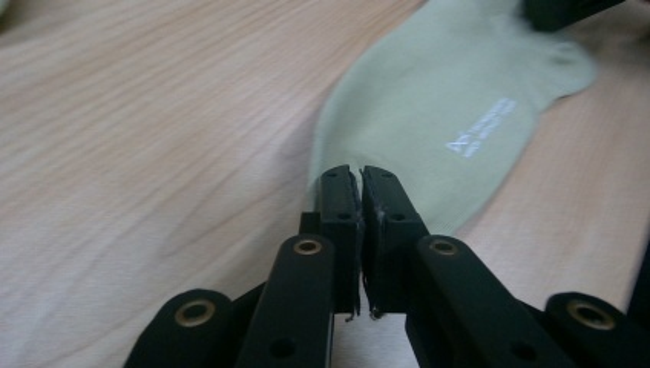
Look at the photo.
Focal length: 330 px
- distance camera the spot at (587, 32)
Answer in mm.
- About 197 mm.
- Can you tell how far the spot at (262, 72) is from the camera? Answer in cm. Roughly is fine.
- About 14 cm.
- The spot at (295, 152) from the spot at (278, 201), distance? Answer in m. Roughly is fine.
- About 0.02 m.
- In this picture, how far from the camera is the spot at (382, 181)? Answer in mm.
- About 91 mm.
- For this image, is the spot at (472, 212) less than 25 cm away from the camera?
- Yes.
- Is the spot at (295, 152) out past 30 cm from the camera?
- No.
